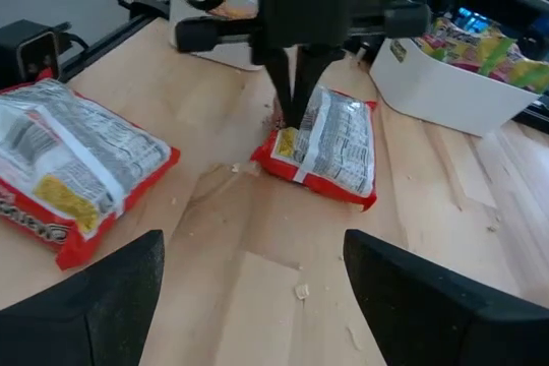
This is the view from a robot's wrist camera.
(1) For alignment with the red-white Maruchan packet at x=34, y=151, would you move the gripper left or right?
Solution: left
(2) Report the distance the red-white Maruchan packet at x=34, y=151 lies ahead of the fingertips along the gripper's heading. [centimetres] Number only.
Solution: 8.4
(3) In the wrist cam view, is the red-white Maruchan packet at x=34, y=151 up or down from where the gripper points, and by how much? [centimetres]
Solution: up: 0.8
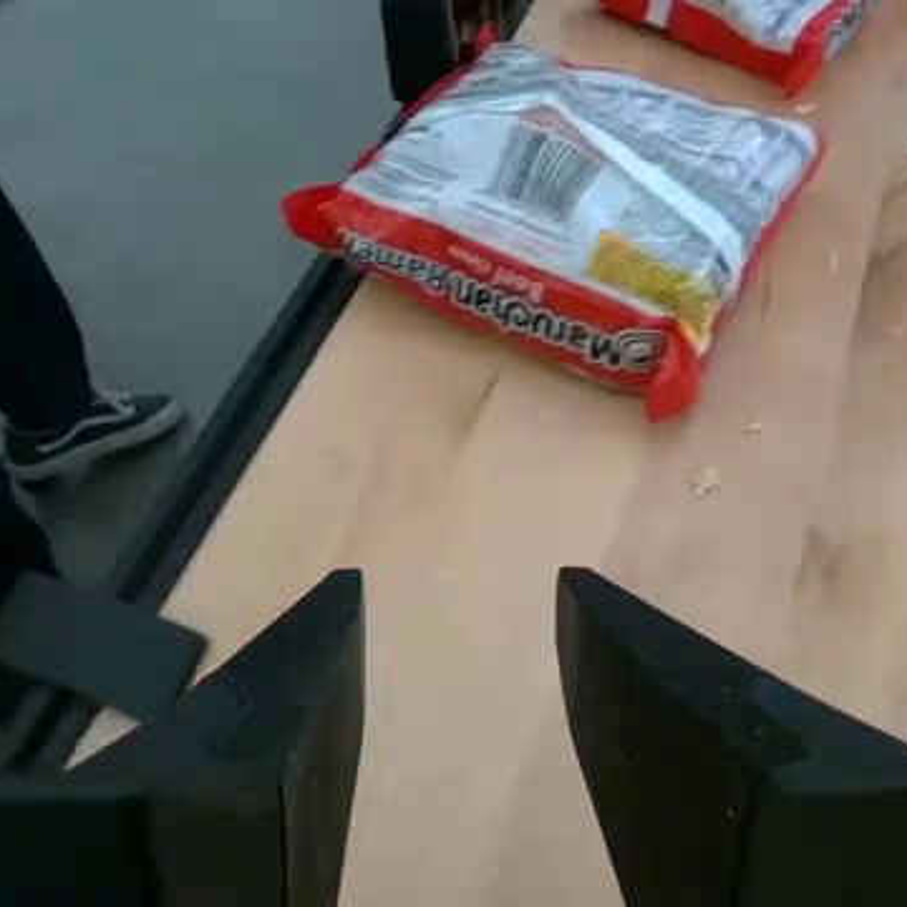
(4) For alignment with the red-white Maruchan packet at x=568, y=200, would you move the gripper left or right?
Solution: right
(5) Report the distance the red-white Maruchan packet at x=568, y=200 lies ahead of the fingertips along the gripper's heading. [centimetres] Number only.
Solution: 14.0
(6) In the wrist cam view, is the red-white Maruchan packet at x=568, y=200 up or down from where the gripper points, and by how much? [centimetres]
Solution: up: 4.3
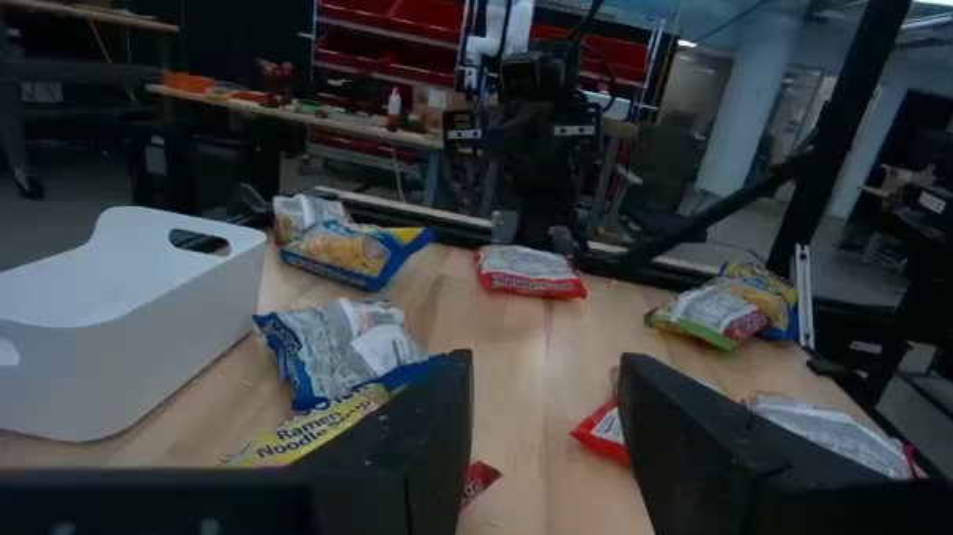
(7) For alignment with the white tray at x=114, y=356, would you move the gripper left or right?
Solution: left
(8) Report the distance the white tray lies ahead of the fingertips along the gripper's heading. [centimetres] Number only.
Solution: 16.1
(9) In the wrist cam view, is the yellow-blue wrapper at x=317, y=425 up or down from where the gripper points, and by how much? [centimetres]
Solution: down: 11.6
